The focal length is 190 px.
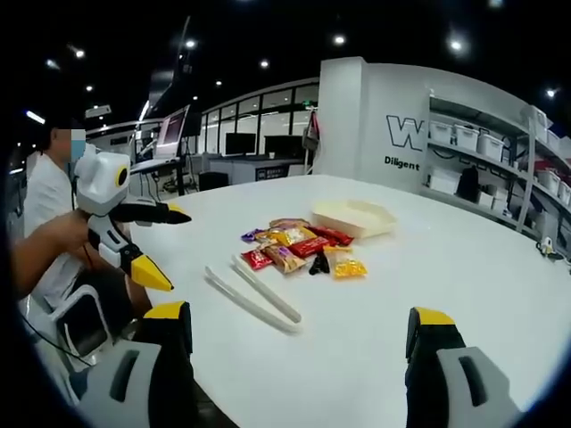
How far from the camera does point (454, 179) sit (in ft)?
5.238

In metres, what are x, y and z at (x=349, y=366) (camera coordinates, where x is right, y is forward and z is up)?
(0.046, 0.124, -0.126)

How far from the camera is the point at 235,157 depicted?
2680 mm

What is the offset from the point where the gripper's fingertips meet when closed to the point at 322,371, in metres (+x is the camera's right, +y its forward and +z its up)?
(0.011, -0.007, -0.071)

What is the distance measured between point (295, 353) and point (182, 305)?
108 mm

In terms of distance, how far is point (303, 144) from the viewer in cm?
267.9

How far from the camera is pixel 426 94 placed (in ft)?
4.484

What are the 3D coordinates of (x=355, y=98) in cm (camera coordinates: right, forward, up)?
(84.9, 217.5, 176.7)

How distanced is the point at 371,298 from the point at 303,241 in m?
0.144

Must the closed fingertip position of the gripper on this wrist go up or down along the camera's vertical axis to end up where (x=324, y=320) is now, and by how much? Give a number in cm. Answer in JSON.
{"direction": "down", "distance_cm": 4.9}

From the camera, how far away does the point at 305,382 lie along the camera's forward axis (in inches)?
4.32

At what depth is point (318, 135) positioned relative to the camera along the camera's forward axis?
263.6 cm

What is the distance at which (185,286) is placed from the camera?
19.8 centimetres

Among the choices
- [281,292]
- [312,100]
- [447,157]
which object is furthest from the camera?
[312,100]

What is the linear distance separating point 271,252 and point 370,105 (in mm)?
2936

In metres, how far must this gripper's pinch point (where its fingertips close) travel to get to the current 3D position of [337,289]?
0.110

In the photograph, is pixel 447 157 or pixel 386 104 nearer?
pixel 447 157

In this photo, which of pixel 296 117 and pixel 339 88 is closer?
pixel 339 88

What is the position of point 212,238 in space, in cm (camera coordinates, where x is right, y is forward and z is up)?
(-15.3, 32.1, -3.1)

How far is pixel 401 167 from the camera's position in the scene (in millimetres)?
2355

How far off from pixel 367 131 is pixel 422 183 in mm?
1182

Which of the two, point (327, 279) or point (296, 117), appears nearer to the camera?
point (327, 279)

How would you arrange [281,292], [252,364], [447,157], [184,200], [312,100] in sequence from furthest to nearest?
[312,100] > [447,157] > [184,200] > [281,292] > [252,364]

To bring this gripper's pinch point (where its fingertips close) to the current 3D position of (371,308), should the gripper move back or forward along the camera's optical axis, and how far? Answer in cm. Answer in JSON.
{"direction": "forward", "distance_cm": 6.4}

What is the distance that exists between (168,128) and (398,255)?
1.047 m

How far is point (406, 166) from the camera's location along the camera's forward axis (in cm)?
230.3

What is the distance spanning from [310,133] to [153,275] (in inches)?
111.58
